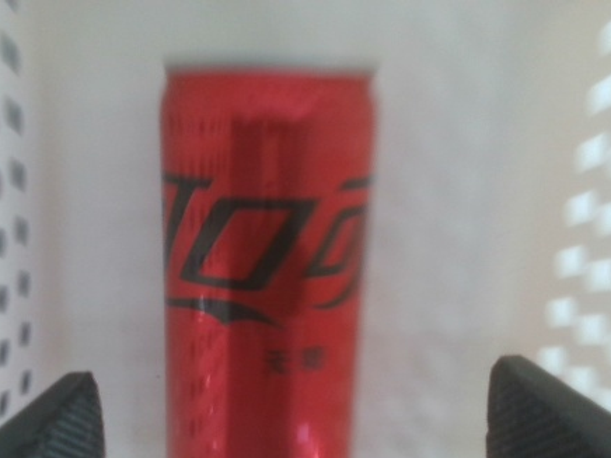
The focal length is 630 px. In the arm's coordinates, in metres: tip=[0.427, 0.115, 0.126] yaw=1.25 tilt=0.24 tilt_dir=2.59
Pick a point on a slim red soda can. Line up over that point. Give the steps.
Slim red soda can: at (266, 266)
Where the gripper would land: (284, 346)
Gap right in the image ≈ -0.004 m
Gap up in the image ≈ 0.022 m
Image right, in the arm's axes = (cos(yaw), sin(yaw)) = (cos(1.25), sin(1.25)) = (0.315, 0.949)
Image up, in the arm's axes = (-sin(yaw), cos(yaw)) = (-0.949, 0.315)
Move = gap right * image right + gap up * image up = -0.004 * (0.315, 0.949) + 0.022 * (-0.949, 0.315) = (-0.022, 0.003) m
Goal = tip + move = (0.427, 0.115) + (-0.022, 0.003) = (0.405, 0.118) m
Length of the move = sqrt((-0.022)^2 + 0.003^2) = 0.022 m
Lined up to begin with (within 0.02 m)? 0.022 >= 0.02, so no
